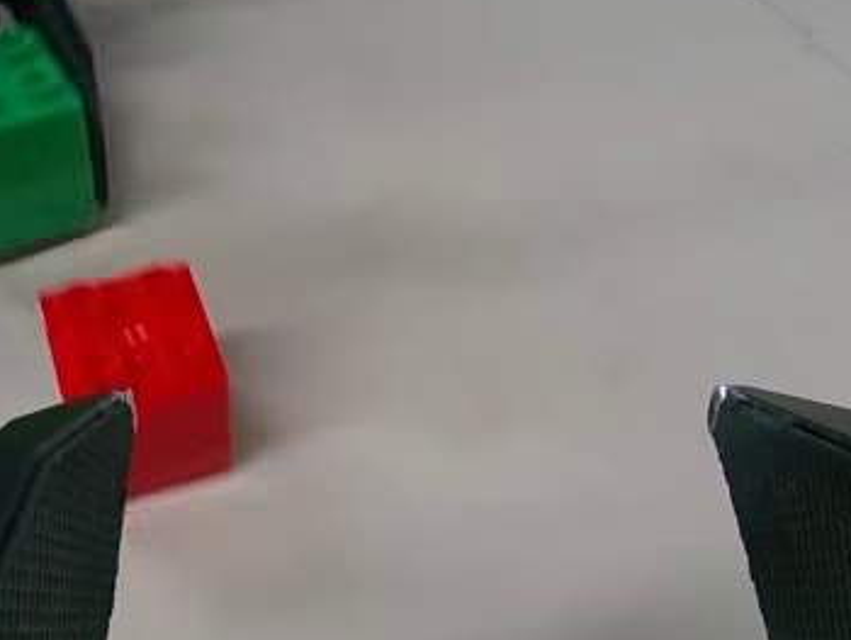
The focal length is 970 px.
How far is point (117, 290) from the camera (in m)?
0.19
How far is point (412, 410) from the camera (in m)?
0.22
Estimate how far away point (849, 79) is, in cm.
32.0
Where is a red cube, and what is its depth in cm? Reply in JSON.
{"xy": [137, 334], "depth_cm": 18.4}
